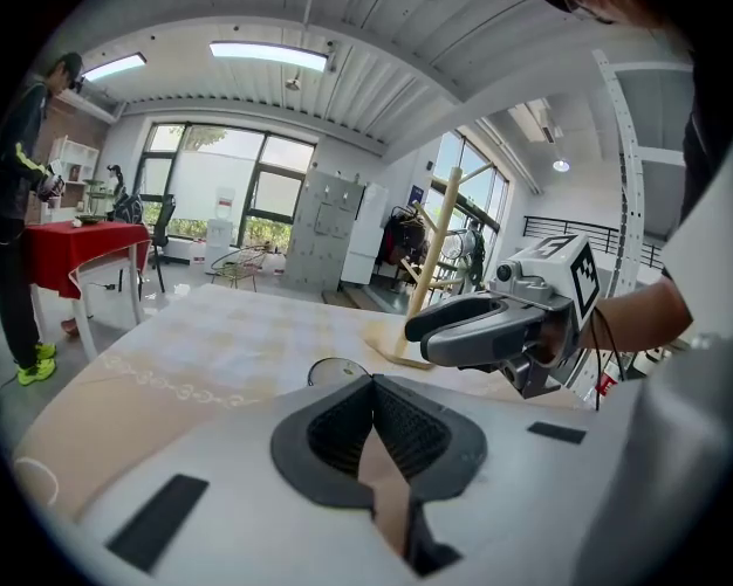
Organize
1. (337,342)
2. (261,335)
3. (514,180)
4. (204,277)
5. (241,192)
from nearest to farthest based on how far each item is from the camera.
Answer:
(261,335) < (337,342) < (204,277) < (241,192) < (514,180)

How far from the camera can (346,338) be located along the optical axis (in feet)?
0.976

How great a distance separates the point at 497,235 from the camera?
4.974 metres

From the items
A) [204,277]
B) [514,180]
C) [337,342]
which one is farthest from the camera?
[514,180]

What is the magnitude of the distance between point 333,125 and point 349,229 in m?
1.931

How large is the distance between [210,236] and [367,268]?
2505 mm

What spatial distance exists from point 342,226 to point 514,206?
605.8 cm

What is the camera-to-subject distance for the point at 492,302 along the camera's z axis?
15.3 cm

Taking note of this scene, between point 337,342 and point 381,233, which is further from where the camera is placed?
point 381,233

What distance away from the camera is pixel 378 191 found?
8.632 ft

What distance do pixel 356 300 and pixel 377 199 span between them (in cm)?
168.2

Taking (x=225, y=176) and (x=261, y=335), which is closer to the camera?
(x=261, y=335)

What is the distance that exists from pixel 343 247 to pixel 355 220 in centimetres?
47.7

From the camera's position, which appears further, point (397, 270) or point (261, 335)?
point (397, 270)

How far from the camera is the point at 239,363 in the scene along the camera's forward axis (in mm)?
175

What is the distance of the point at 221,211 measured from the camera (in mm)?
2049

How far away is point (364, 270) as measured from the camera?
9.736 feet

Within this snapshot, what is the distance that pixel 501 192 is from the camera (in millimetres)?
4645

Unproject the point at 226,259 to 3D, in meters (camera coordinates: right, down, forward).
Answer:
(-2.242, -0.532, 2.372)

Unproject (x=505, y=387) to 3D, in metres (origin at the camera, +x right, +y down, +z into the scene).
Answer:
(0.255, 0.177, 0.253)

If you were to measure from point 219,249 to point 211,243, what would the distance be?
0.497 feet

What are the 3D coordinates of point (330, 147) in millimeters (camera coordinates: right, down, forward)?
(-637, -2552, 2533)

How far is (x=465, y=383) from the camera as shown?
0.837 ft
